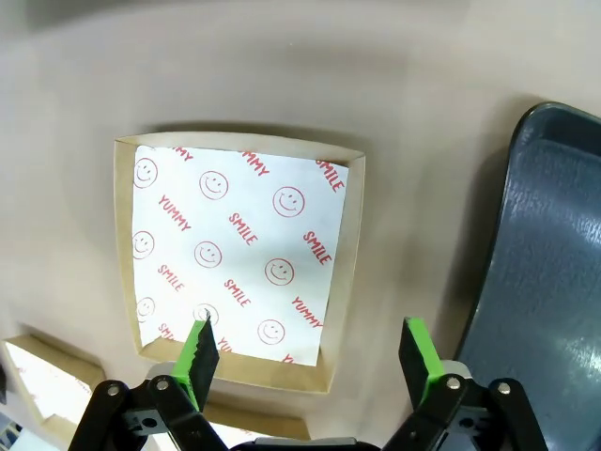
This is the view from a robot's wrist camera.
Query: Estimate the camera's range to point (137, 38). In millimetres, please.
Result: 168 mm
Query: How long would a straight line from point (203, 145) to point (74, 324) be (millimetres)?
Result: 205 mm
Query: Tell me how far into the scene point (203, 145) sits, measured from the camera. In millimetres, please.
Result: 182 mm
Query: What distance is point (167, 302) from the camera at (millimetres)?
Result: 218 mm
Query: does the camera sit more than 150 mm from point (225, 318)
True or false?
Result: true
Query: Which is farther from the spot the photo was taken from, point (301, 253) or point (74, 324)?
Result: point (74, 324)
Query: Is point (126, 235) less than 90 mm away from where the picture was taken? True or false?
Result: false
